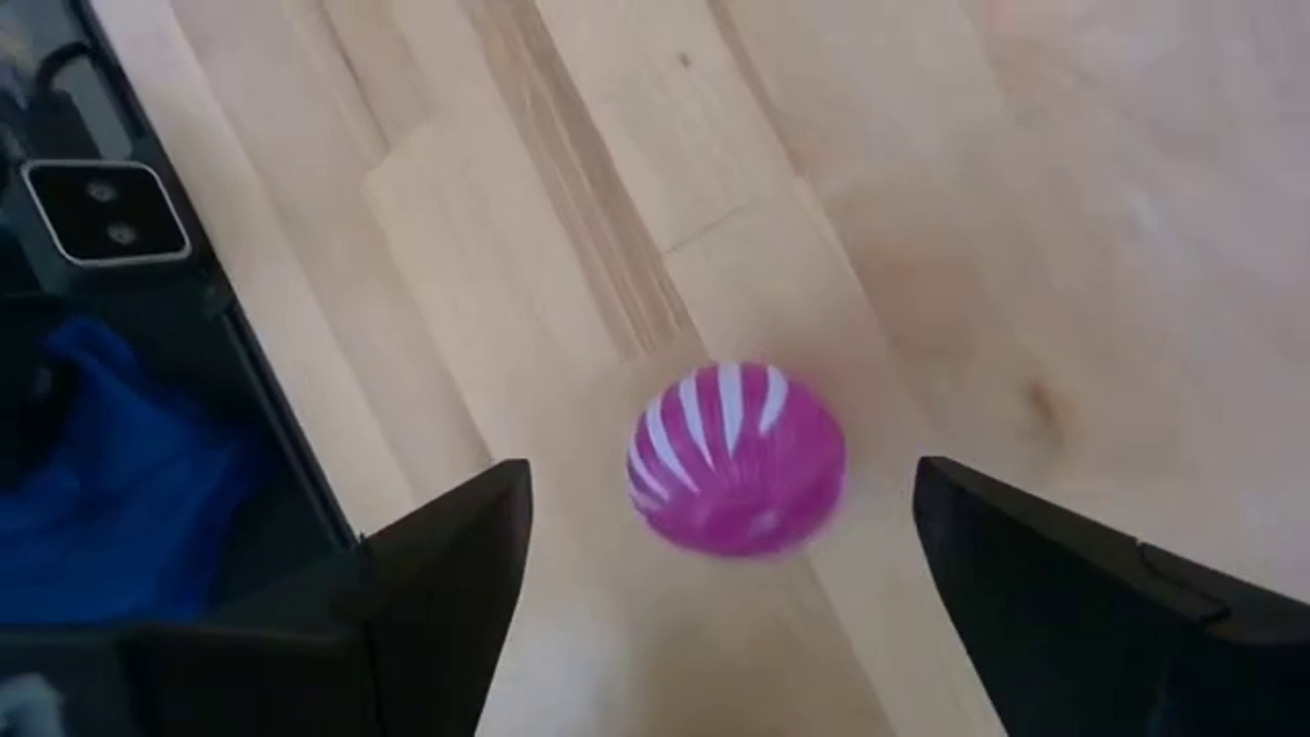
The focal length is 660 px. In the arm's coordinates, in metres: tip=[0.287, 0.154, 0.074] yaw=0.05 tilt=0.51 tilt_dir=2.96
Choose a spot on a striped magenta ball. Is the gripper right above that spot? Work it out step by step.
Striped magenta ball: pixel (737, 461)
Where the gripper would land: (799, 414)
Offset right in the image ≈ -0.010 m
Offset up in the image ≈ -0.009 m
Image right, in the arm's axes = (cos(yaw), sin(yaw)) = (cos(0.05), sin(0.05)) = (0.999, 0.050)
Image up, in the arm's axes = (-sin(yaw), cos(yaw)) = (-0.050, 0.999)
Move = offset right × image right + offset up × image up = -0.010 × (0.999, 0.050) + (-0.009) × (-0.050, 0.999) = (-0.010, -0.009) m
New position = tip + move = (0.287, 0.154) + (-0.010, -0.009) = (0.277, 0.145) m
Length of the move = √((-0.010)² + (-0.009)²) = 0.013 m
Lined up (within 0.02 m)? 0.013 < 0.02, so yes
